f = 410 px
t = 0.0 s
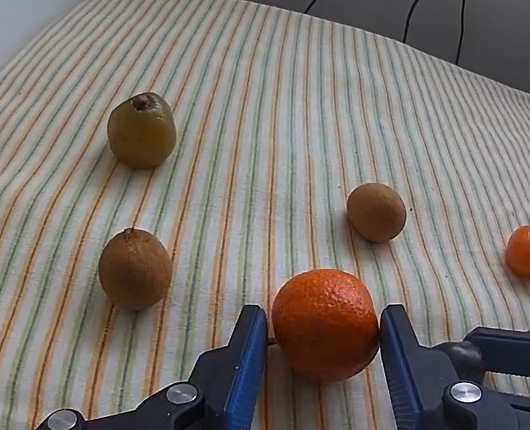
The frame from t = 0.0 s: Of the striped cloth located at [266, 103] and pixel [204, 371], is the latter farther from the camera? No.
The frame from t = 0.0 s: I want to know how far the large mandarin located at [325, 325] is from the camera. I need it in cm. Approx. 11.2 centimeters.
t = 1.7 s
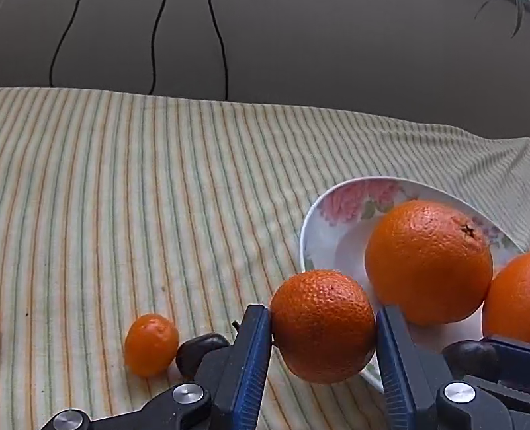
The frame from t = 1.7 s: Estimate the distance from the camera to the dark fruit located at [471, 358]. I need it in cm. Approx. 12.5 centimeters.
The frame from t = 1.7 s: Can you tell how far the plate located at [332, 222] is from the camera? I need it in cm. Approx. 23.8 centimeters.
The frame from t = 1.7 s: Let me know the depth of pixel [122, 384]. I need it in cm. Approx. 16.4 centimeters.
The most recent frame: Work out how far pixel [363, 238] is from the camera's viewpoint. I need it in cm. Approx. 25.0 centimeters.
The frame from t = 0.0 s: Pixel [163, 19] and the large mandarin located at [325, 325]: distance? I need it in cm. Approx. 25.9 centimeters.
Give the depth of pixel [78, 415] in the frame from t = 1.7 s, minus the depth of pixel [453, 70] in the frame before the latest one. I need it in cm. -25.1 centimeters.
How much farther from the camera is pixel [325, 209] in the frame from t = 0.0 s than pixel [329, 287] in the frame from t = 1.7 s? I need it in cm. 6.9 centimeters.
